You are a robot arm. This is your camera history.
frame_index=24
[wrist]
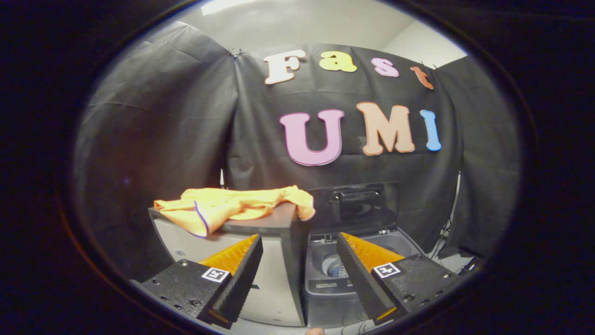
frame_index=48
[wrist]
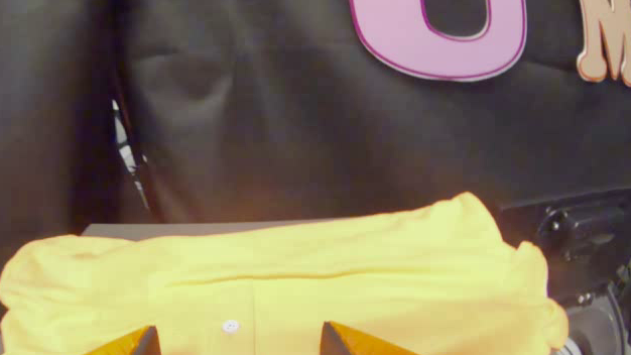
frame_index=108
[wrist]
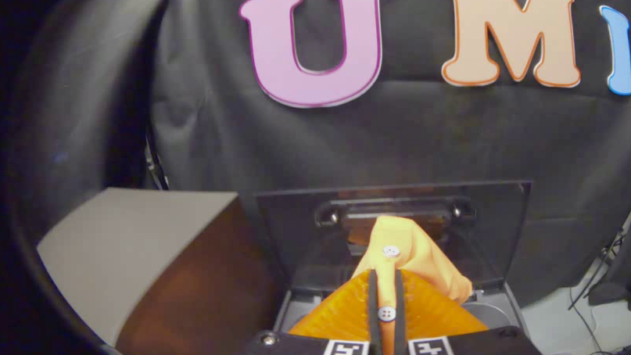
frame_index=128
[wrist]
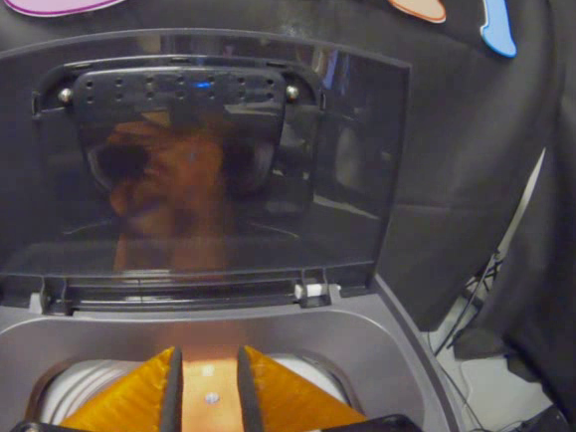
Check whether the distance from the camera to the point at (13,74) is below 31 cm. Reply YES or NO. YES.
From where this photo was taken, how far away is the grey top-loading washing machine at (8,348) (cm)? 16.9
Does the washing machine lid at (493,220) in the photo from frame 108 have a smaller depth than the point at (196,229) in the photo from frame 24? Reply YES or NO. NO.
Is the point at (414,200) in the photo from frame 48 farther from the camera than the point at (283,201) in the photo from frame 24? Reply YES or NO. YES.
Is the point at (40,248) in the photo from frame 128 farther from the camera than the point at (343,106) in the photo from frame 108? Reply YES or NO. NO.
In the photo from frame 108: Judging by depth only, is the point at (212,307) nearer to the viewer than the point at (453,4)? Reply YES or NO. YES.
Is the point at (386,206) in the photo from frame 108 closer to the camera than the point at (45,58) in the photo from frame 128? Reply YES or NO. NO.
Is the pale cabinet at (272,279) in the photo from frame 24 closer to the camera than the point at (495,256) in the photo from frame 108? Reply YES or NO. YES.
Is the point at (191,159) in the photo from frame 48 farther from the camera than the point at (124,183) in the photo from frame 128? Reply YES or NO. YES.
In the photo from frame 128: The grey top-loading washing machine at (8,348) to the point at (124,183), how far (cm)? 19.0
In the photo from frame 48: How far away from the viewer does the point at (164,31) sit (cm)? 36.9
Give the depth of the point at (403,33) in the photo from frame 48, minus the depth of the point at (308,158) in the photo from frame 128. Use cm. 16.8
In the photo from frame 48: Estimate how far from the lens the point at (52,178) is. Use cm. 30.4
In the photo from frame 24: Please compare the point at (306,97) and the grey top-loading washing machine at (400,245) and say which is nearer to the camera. grey top-loading washing machine at (400,245)
